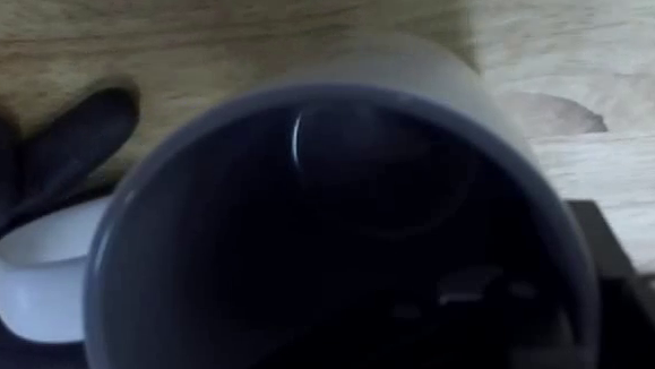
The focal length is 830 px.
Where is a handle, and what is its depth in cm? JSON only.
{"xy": [40, 254], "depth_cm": 27.5}
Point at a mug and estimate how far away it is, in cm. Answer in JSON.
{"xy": [352, 183], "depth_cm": 25.6}
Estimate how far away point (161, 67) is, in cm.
27.6
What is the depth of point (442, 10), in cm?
26.5
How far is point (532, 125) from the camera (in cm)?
27.4
